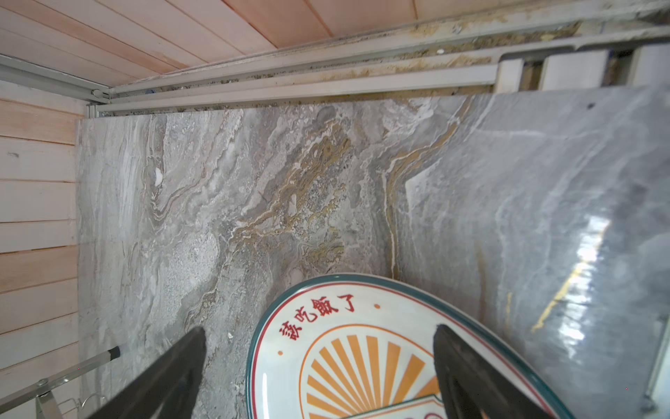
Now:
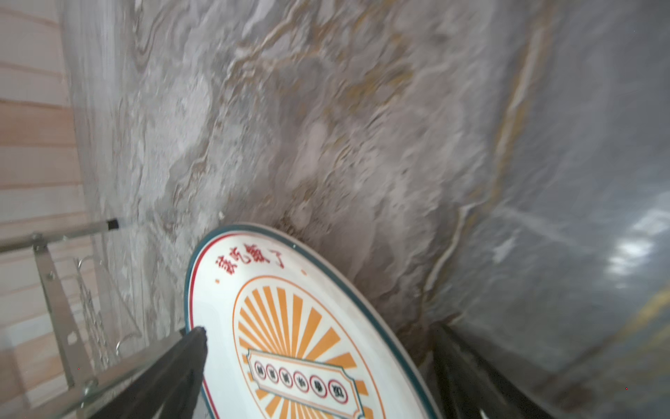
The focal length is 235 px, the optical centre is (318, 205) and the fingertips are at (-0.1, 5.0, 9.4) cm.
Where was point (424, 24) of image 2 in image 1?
[343, 224]
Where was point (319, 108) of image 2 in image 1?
[296, 261]
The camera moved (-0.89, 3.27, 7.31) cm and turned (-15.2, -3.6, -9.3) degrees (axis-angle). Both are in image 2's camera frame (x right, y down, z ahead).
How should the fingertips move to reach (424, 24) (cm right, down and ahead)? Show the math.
Match in image 1: (343, 224)
Lens distortion: small, but non-square pixels can throw off triangulation
Depth ≈ 8.1 cm
Right of the camera ≈ 3.7 cm
Down from the camera ≈ -5.9 cm
Offset = (right, down, depth) - fingertips = (3.7, -5.9, 8.1) - (-0.1, 5.0, 9.4) = (3.8, -10.9, -1.3) cm
Between the fingers? no
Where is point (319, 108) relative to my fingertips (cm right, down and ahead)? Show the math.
Match in image 1: (296, 261)
Lens distortion: small, but non-square pixels can throw off triangulation
Depth ≈ 11.1 cm
Right of the camera ≈ 0.1 cm
Down from the camera ≈ -4.3 cm
Offset = (right, down, depth) - fingertips = (0.1, -4.3, 11.1) - (-0.1, 5.0, 9.4) = (0.2, -9.3, 1.7) cm
Between the fingers? no
